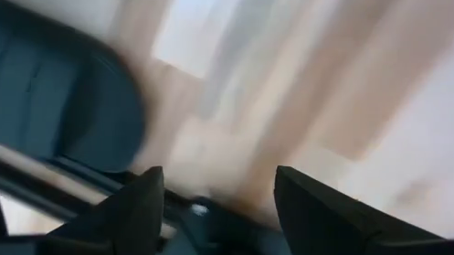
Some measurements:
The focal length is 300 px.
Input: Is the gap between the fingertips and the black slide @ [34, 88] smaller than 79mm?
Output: No
